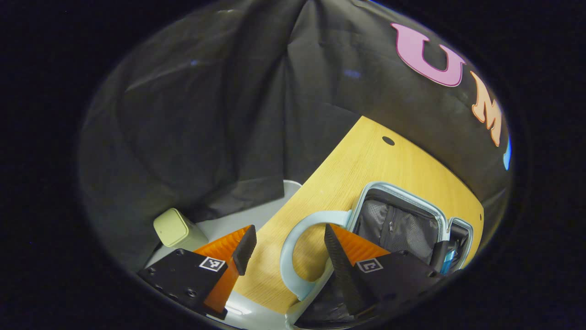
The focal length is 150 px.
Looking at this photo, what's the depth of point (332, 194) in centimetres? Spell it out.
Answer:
Twenty-six centimetres.
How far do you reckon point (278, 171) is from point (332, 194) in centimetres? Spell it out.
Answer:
Sixty-two centimetres.
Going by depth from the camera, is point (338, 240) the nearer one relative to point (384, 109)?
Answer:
Yes.
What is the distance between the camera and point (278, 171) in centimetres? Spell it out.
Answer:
Eighty-six centimetres.
